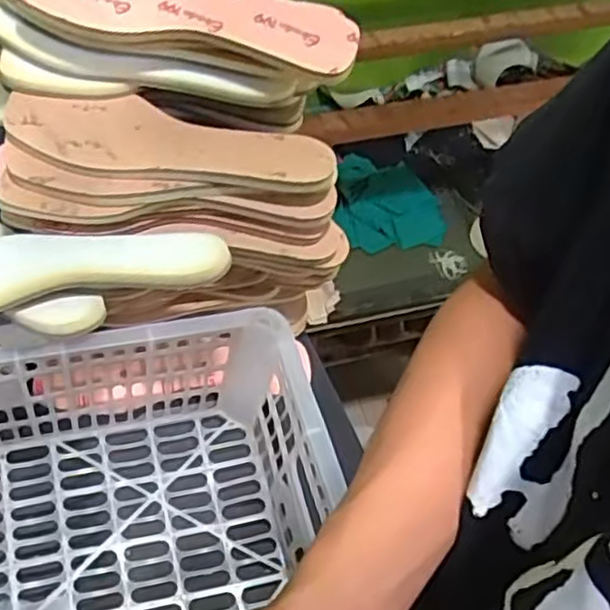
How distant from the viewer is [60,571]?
478 mm

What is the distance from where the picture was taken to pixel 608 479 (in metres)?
0.294

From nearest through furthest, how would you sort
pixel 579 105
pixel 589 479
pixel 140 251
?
1. pixel 589 479
2. pixel 579 105
3. pixel 140 251

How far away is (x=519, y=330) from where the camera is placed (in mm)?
418

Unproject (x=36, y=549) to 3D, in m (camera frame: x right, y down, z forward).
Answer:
(-0.204, 0.186, 0.482)

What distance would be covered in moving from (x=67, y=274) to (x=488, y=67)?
95.0 cm

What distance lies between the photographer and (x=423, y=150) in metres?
1.190

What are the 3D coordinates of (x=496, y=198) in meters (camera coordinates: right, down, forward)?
(0.103, -0.058, 0.411)

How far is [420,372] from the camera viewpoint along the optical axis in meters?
0.414

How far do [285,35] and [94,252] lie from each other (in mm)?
199

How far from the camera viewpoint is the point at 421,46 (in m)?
1.005

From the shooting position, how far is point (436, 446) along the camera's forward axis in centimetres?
38.1

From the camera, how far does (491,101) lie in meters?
0.932

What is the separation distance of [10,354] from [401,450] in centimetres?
25.4

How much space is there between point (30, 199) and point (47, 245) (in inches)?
1.37

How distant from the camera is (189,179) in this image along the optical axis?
1.574 ft

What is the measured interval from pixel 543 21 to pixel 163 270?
83.8cm

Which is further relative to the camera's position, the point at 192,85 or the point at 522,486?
the point at 192,85

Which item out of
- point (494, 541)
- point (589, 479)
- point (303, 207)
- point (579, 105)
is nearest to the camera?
point (589, 479)

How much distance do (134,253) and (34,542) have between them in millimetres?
236

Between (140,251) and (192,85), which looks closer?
(140,251)

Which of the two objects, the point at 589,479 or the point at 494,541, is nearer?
the point at 589,479

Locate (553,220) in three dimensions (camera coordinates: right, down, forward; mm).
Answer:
(115, -39, 357)
